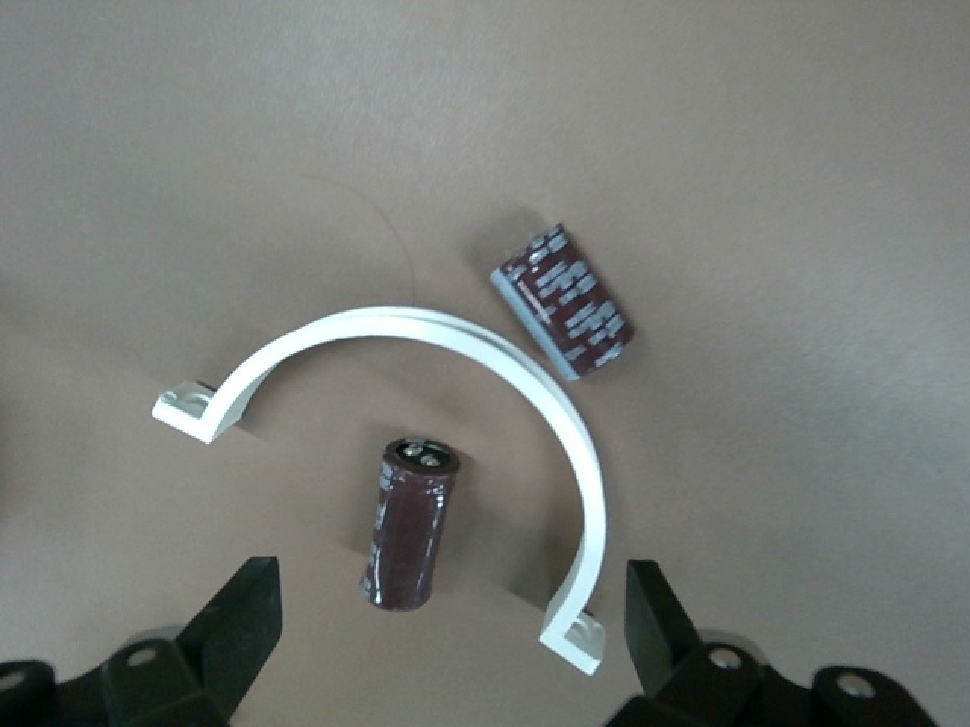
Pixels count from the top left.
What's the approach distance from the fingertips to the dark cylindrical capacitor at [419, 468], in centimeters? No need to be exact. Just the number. 5
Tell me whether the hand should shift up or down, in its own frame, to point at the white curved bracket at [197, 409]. up
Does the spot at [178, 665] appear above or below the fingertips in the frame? below
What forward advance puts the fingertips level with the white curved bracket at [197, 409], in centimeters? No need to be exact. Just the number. 7
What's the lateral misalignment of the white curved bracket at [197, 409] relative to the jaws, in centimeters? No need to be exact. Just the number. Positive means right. -10
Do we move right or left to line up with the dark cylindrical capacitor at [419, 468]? left
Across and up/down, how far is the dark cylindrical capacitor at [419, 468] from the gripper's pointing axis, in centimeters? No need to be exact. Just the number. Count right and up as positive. [-2, 2]
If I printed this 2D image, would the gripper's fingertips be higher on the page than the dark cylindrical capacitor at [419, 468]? no
